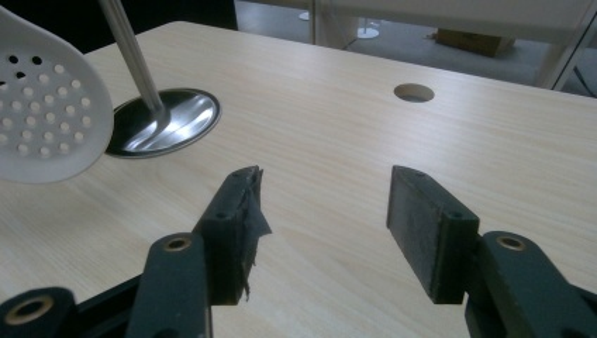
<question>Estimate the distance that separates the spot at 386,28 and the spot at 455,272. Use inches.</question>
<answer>~104.5 in.</answer>
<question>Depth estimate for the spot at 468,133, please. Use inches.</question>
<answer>~12.8 in.</answer>
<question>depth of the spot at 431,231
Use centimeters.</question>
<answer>~7.3 cm.</answer>
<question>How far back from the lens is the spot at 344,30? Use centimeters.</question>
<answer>~198.1 cm.</answer>
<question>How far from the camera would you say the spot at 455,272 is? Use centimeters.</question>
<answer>~7.1 cm.</answer>
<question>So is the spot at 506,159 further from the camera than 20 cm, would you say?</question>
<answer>Yes.</answer>
